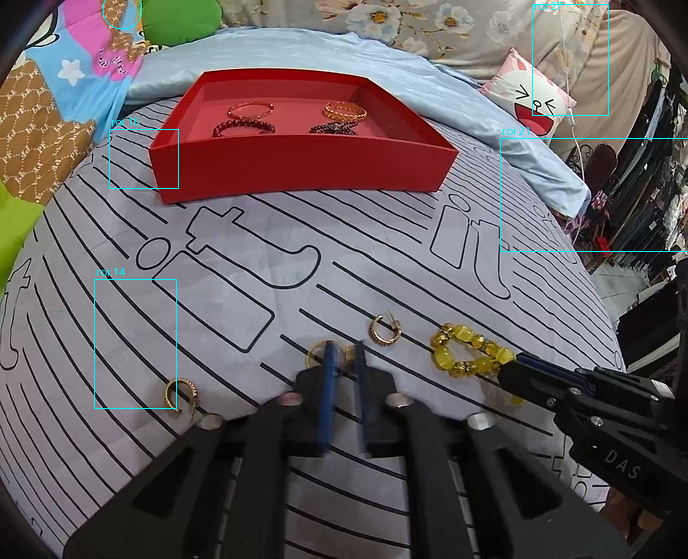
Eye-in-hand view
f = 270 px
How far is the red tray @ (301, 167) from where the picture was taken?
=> Roughly 17.5 cm from the viewpoint.
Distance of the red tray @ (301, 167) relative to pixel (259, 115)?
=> Looks like 16.0 cm.
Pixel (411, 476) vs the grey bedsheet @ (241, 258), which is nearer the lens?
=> That's pixel (411, 476).
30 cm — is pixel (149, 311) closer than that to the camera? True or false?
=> true
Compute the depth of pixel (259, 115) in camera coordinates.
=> Roughly 26.0 cm.
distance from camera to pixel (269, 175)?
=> Roughly 17.2 cm from the viewpoint.
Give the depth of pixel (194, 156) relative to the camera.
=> Roughly 13.7 cm from the viewpoint.
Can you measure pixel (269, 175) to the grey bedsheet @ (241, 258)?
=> My estimate is 6.5 cm.
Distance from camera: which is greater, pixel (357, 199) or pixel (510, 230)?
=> Pixel (510, 230) is further away.
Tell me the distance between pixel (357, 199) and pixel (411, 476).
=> That's roughly 18.9 cm.
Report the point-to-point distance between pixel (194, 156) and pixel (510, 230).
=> Roughly 29.7 cm in a straight line.
